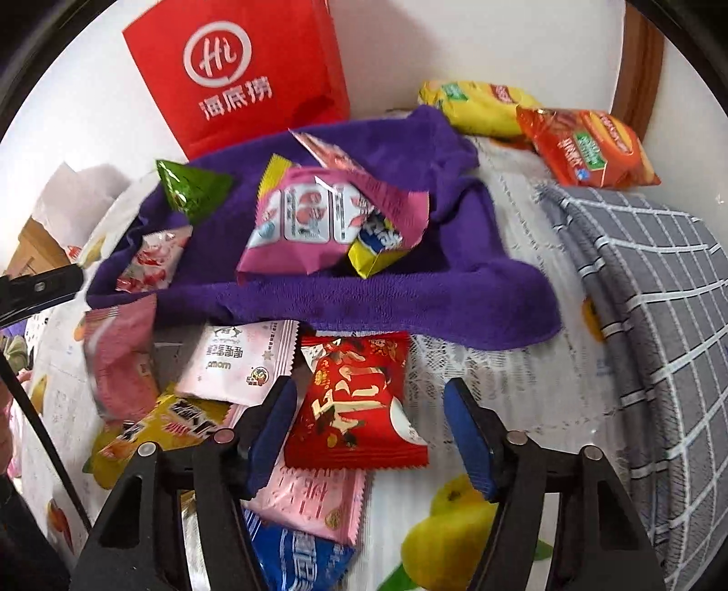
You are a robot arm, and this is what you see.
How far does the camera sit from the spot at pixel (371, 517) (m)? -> roughly 0.101 m
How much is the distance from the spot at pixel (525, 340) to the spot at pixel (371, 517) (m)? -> roughly 0.116 m
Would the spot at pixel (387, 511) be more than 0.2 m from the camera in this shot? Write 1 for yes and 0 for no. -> 0
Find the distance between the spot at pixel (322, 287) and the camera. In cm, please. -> roughly 12.7 cm
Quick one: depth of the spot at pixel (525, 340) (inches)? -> roughly 5.2 in
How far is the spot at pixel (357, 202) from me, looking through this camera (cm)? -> roughly 11.9 cm
